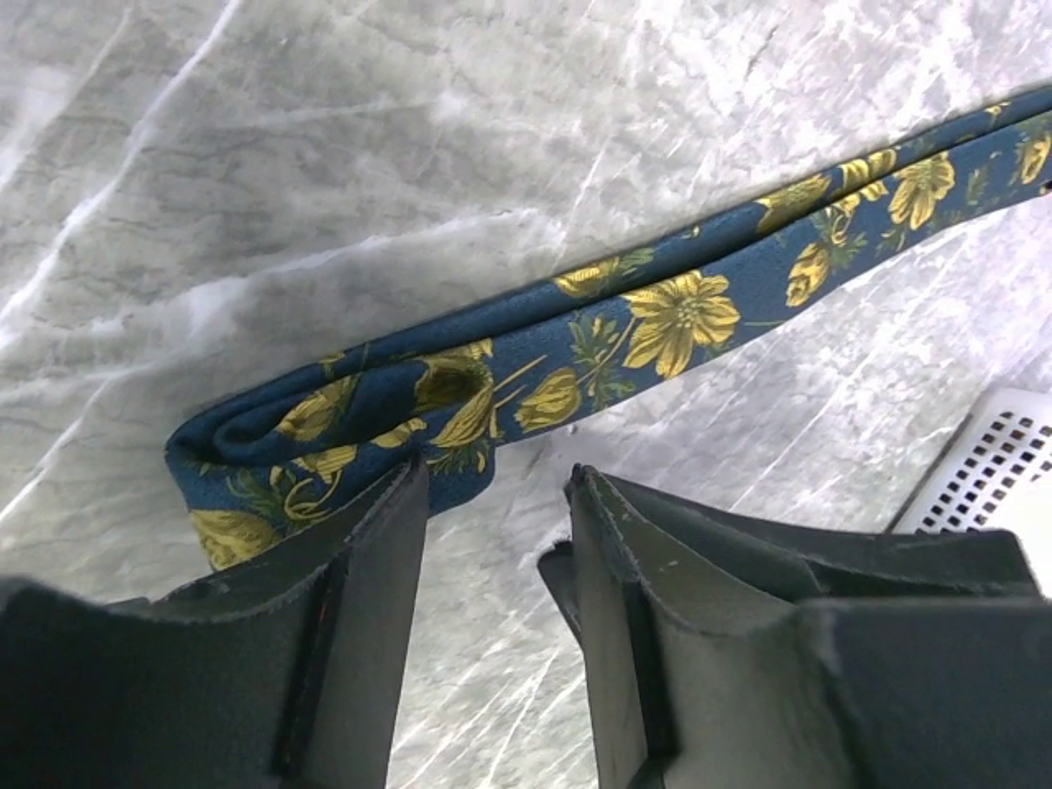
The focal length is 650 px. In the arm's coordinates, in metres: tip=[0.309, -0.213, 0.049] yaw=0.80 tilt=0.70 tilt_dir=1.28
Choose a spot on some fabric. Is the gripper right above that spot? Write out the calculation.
Fabric: pixel (510, 369)
Going straight down, the gripper lands at: (456, 436)
Error right in the picture: about 0.021 m
Error up in the picture: about 0.009 m
Picture right, in the arm's axes = (cos(yaw), sin(yaw)) = (cos(0.80), sin(0.80)) = (0.697, 0.717)
Picture up, in the arm's axes = (-sin(yaw), cos(yaw)) = (-0.717, 0.697)
Move = error right * picture right + error up * picture up = 0.021 * (0.697, 0.717) + 0.009 * (-0.717, 0.697) = (0.008, 0.021) m
Goal = tip + move = (0.309, -0.213) + (0.008, 0.021) = (0.317, -0.192) m
Length of the move = sqrt(0.008^2 + 0.021^2) = 0.022 m
Lined up (within 0.02 m)? 0.022 >= 0.02, so no
